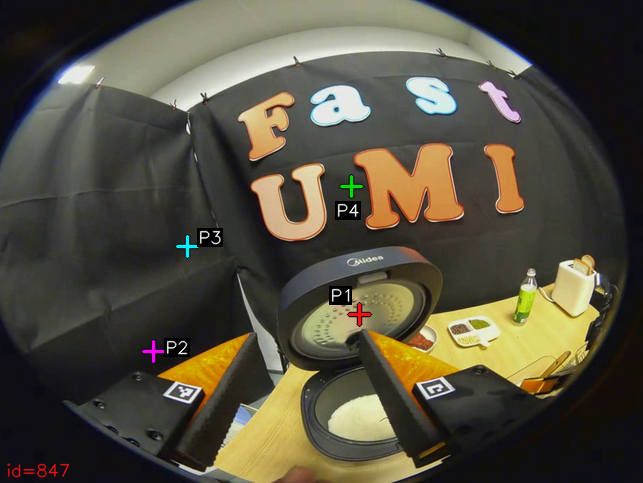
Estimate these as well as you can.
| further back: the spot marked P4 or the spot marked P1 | the spot marked P4 |
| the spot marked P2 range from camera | 0.421 m |
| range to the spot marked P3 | 0.733 m |
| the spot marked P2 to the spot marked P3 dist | 0.482 m |
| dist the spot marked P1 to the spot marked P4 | 0.583 m |
